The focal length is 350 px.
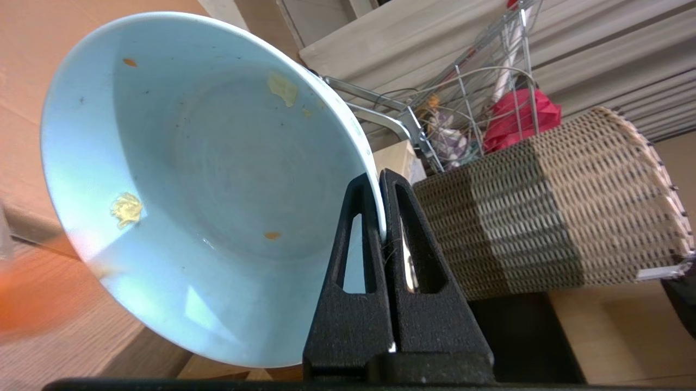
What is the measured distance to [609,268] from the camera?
0.600 meters

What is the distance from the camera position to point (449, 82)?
4.221 feet

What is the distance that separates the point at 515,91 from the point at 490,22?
30.5 centimetres

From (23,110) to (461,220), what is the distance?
703mm

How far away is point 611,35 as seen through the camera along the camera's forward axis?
122.1 centimetres

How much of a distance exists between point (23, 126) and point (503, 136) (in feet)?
4.019

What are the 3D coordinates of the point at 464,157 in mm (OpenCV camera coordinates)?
(409, -148, 1247)

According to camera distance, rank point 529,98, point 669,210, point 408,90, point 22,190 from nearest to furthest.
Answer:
point 22,190
point 669,210
point 529,98
point 408,90

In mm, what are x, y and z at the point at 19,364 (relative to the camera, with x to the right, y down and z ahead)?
(-405, 202, 430)

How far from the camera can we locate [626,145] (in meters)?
0.573

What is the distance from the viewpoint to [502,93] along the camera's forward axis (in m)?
1.209

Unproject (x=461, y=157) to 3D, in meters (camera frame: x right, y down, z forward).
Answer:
(0.400, -0.148, 1.249)

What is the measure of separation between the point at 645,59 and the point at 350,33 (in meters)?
1.096

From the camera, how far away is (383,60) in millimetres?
1434

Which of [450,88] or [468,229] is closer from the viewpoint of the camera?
[468,229]

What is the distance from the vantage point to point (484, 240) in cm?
64.4

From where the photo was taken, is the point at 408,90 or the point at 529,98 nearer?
the point at 529,98

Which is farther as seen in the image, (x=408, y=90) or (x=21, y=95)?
(x=408, y=90)

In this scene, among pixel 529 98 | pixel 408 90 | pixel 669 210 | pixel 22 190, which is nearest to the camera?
pixel 22 190

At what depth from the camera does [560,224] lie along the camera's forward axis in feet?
1.970

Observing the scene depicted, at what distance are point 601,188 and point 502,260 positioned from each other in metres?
0.201

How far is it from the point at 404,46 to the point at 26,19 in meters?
1.158

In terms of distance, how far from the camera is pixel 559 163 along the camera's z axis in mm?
621
